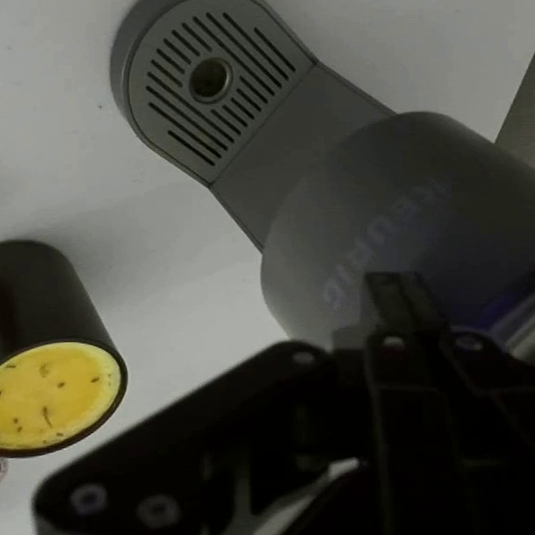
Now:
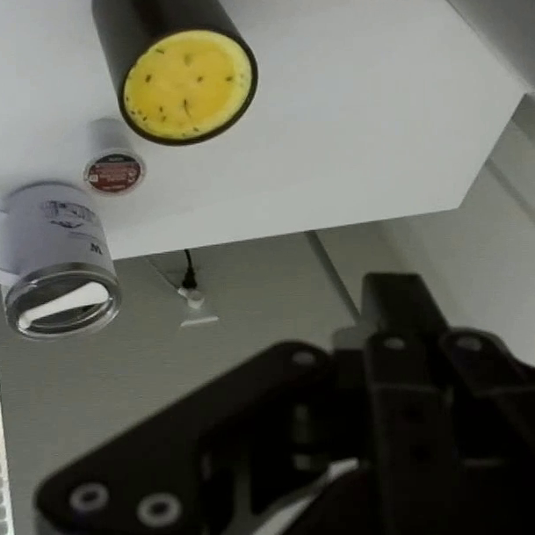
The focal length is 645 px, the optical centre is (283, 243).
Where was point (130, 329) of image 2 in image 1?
out of view
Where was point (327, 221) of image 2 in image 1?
hidden
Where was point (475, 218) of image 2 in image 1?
hidden
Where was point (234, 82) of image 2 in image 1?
[102, 382]
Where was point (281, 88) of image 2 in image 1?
[164, 351]
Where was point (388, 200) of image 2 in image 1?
hidden
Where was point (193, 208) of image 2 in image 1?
hidden
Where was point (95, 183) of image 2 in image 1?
out of view
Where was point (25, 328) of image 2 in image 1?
out of view
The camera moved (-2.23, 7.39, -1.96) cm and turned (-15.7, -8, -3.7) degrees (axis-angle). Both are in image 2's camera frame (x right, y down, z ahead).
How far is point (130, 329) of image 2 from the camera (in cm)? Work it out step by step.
Match in image 1: out of view, so can't triangulate
Depth ≈ 108.4 cm
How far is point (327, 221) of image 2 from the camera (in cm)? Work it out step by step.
Match in image 1: hidden, so can't triangulate
Depth ≈ 75.7 cm
